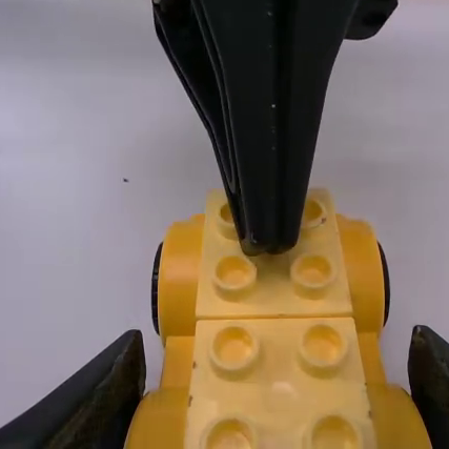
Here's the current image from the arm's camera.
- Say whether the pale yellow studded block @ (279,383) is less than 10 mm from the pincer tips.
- nope
